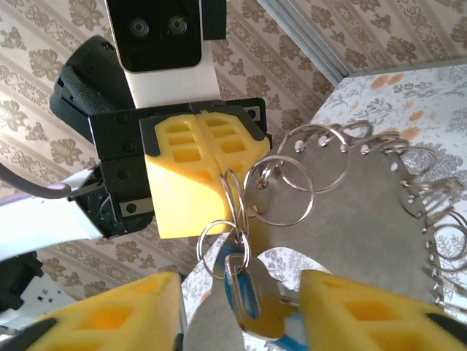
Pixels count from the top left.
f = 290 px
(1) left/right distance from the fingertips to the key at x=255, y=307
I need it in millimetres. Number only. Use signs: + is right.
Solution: 5
